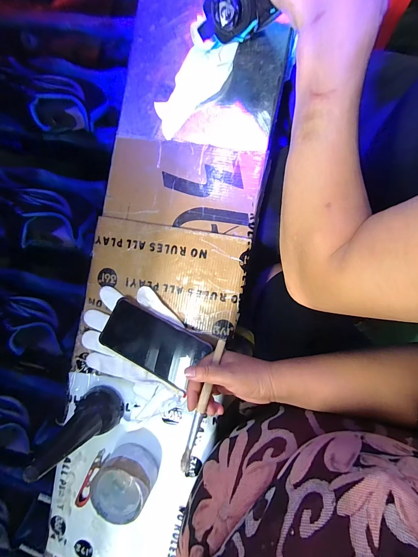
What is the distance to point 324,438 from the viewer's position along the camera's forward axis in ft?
0.870

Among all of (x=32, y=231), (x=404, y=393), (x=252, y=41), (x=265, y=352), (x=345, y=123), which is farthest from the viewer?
(x=265, y=352)

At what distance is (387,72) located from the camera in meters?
0.484

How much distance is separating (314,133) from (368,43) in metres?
0.070

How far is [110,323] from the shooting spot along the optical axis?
1.396 ft

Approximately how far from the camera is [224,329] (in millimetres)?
415

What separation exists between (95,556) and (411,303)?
0.622 metres

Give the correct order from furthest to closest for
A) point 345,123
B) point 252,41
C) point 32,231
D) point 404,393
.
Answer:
point 32,231 → point 252,41 → point 404,393 → point 345,123

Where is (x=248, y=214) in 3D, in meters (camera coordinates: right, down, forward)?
(0.058, -0.094, 0.404)

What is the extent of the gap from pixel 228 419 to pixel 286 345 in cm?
17.6

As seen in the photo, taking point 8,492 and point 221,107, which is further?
point 8,492

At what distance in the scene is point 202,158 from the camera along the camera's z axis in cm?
41.2

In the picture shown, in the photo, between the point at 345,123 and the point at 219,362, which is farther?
the point at 219,362

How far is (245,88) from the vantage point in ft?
1.321

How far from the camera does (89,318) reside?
44.4 centimetres

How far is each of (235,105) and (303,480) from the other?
1.516 feet

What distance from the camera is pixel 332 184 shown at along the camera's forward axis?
232 mm

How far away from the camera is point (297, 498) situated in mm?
221

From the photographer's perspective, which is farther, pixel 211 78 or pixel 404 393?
pixel 211 78

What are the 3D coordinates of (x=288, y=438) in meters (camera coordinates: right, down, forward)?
(0.094, 0.190, 0.327)

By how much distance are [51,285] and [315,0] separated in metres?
0.584

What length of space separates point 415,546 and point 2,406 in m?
0.604

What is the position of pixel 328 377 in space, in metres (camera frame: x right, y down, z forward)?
(0.144, 0.120, 0.332)
